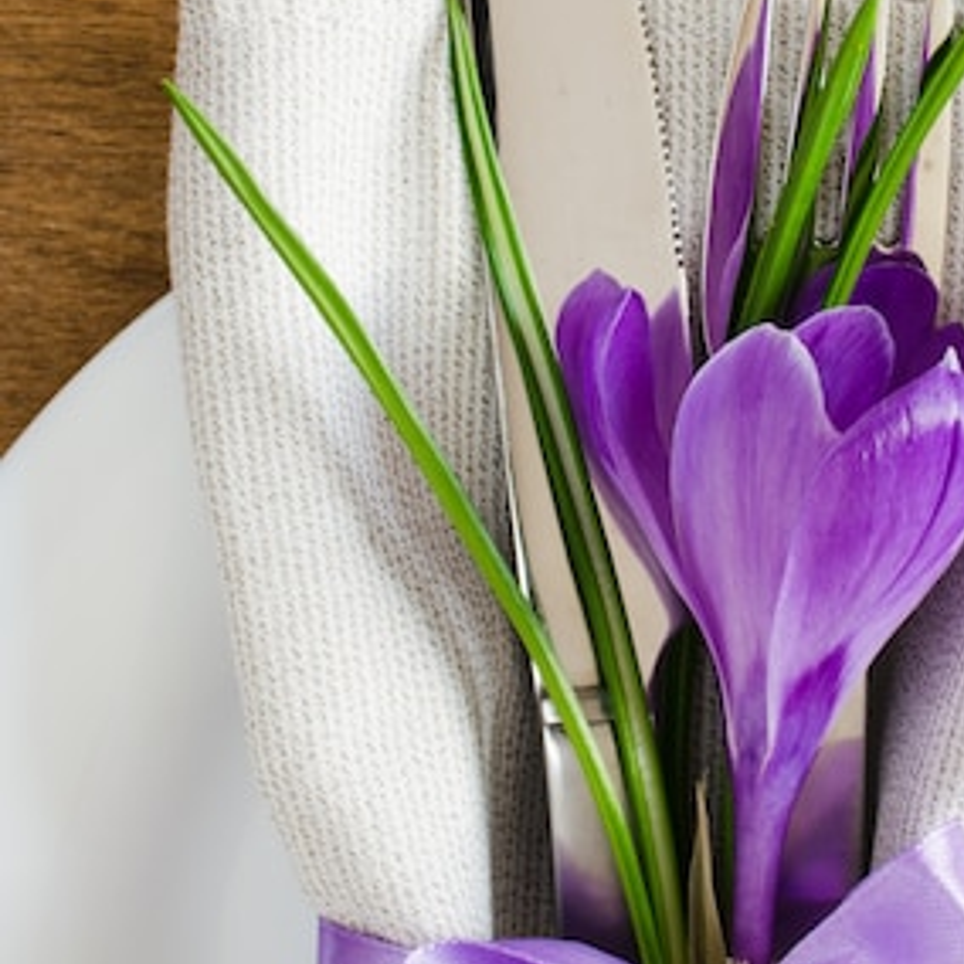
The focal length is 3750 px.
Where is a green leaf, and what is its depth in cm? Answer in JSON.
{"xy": [806, 174], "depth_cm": 42.5}
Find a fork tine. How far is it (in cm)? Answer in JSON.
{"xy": [738, 140], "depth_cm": 44.1}
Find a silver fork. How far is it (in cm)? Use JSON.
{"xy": [921, 229], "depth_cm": 44.2}
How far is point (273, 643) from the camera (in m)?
0.431
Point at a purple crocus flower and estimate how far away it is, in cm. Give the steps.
Location: (779, 521)
Endpoints: (765, 330), (765, 962)
Apparent span = 962 - 330 = 632 px
Real span ≈ 6.9 cm
Depth = focal length × real span / apparent span = 3750 × 6.9 / 632 = 40.9 cm
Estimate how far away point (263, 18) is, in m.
0.442
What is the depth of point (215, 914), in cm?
45.2
